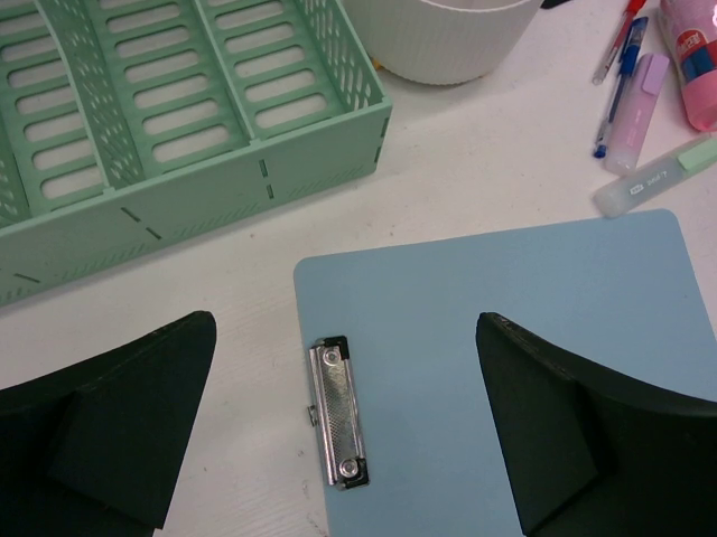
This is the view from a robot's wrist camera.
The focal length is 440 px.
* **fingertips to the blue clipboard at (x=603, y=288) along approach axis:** 11.9 cm
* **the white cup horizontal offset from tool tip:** Right: 5.5 cm
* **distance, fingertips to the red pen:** 41.4 cm
